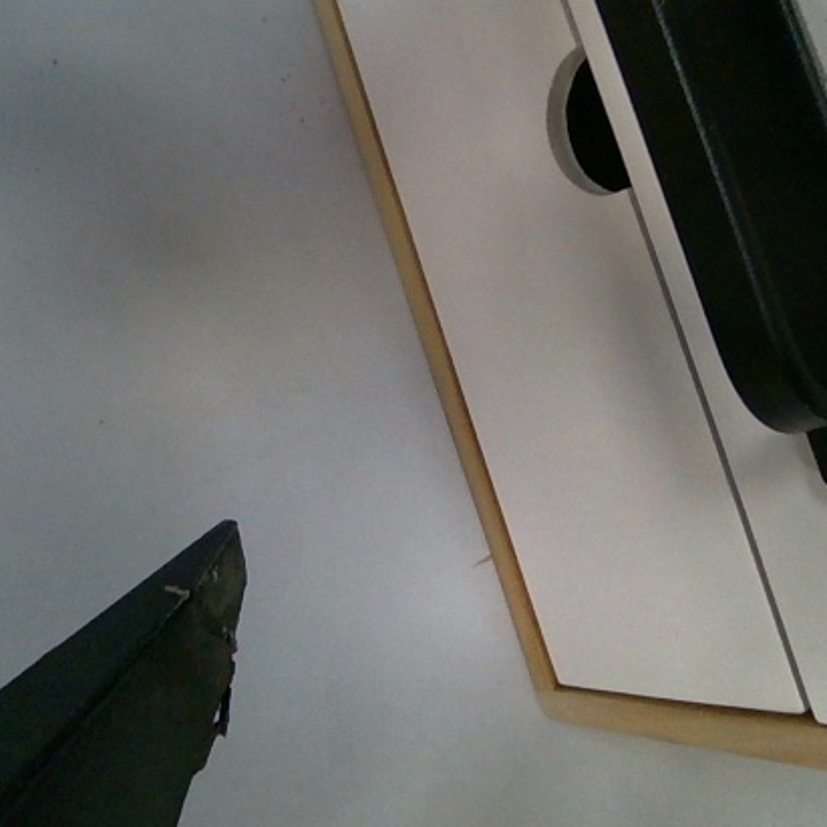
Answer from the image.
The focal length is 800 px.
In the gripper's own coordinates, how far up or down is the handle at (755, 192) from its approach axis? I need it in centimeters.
2.3 centimeters up

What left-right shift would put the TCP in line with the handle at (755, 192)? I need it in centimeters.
4.1 centimeters to the right

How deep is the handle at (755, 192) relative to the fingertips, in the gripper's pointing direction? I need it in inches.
2.7 inches

